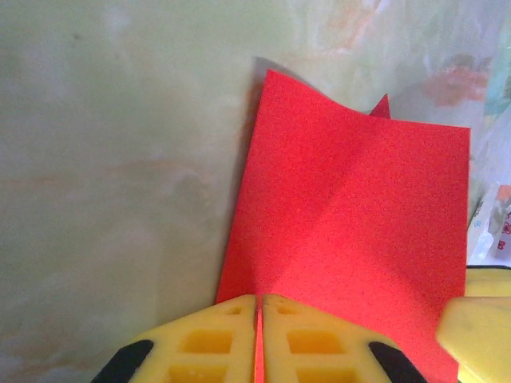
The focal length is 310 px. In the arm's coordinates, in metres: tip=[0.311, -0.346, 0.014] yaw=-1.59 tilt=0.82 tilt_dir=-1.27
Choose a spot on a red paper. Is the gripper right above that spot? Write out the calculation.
Red paper: pixel (350, 223)
Where the gripper would land: (259, 289)
Error right in the picture ≈ 0.037 m
Error up in the picture ≈ 0.014 m
Picture right, in the arm's axes = (cos(yaw), sin(yaw)) = (cos(-1.59), sin(-1.59)) = (-0.019, -1.000)
Picture up, in the arm's axes = (-sin(yaw), cos(yaw)) = (1.000, -0.019)
Move = error right * picture right + error up * picture up = 0.037 * (-0.019, -1.000) + 0.014 * (1.000, -0.019) = (0.013, -0.037) m
New position = tip + move = (0.311, -0.346) + (0.013, -0.037) = (0.324, -0.383) m
Distance to move = sqrt(0.013^2 + (-0.037)^2) = 0.039 m
Lined up (within 0.02 m)? 0.039 >= 0.02, so no
